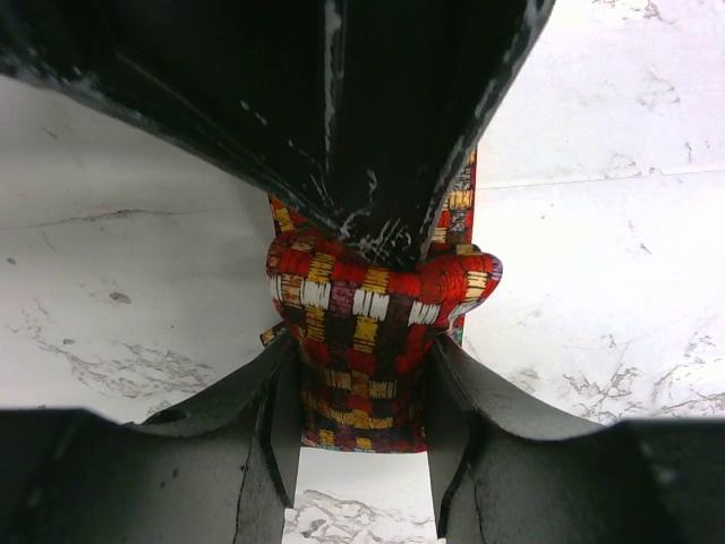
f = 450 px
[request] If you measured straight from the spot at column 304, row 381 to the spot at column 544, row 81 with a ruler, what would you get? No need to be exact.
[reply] approximately 12 cm
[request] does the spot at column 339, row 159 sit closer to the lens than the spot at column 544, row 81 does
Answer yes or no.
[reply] yes
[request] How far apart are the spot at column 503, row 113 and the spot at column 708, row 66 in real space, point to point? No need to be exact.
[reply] approximately 7 cm
